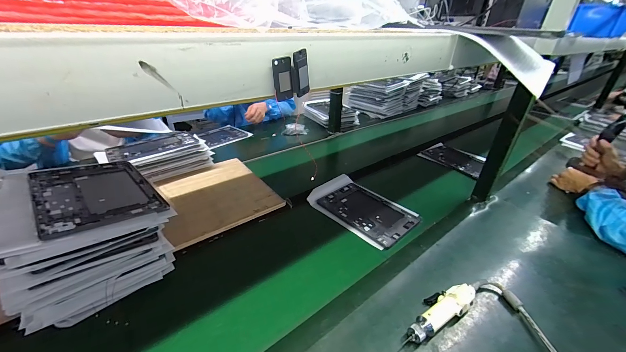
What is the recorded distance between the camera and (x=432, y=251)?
0.63 meters

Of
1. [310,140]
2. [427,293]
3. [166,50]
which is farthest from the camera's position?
[310,140]

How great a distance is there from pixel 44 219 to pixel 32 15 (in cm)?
34.9

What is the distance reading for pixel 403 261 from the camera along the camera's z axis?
602mm

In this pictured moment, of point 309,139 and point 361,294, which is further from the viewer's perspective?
point 309,139

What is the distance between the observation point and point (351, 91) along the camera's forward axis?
5.048 feet

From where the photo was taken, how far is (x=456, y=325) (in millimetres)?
489

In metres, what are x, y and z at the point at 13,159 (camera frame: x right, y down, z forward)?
(-1.028, -0.056, 0.903)

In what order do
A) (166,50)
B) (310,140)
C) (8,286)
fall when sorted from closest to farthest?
1. (166,50)
2. (8,286)
3. (310,140)

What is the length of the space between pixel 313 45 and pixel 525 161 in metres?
1.14

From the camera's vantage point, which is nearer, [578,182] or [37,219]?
[37,219]

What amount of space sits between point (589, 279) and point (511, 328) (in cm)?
29.0

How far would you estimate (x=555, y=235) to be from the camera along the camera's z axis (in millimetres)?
724

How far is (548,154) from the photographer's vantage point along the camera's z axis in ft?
3.51

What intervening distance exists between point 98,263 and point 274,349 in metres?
0.32

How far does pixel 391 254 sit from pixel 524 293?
0.28m

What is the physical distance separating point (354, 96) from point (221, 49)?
143.1 centimetres

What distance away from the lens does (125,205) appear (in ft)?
1.56

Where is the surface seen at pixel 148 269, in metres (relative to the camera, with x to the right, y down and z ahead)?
(-0.311, 0.178, 0.499)

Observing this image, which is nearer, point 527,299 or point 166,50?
point 166,50

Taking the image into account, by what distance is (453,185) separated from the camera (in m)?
0.93

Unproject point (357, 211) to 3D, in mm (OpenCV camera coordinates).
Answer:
(129, 103, 761)

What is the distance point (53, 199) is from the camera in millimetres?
462
